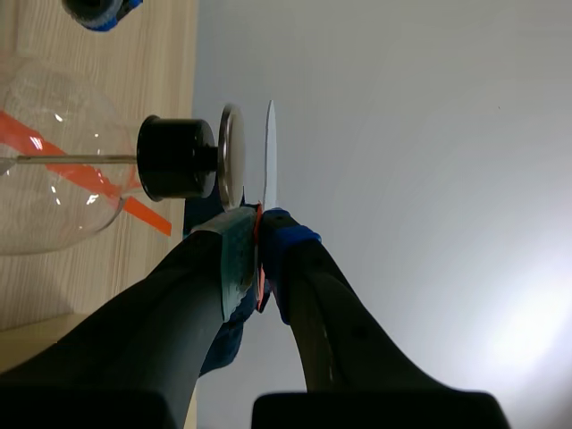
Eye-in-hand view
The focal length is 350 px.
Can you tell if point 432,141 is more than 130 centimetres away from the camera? Nope.
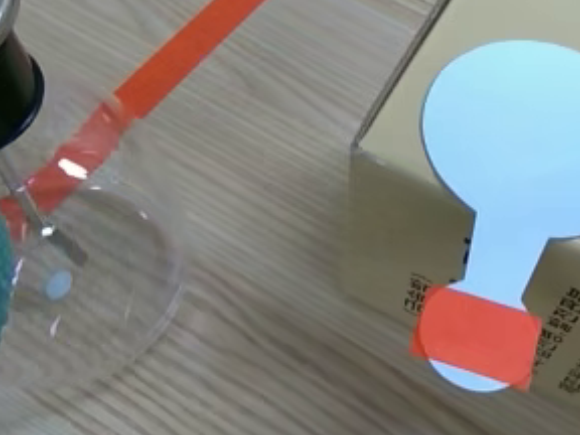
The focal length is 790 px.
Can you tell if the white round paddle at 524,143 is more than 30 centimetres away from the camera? Nope.
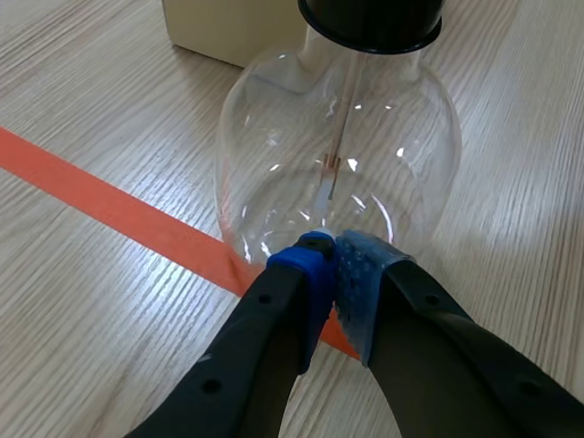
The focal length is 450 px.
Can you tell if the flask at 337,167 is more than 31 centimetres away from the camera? Nope.
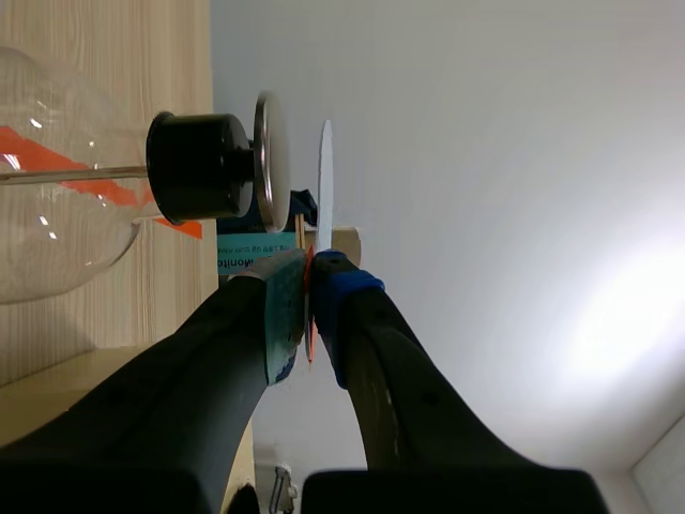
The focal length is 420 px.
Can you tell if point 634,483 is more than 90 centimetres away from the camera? Yep.
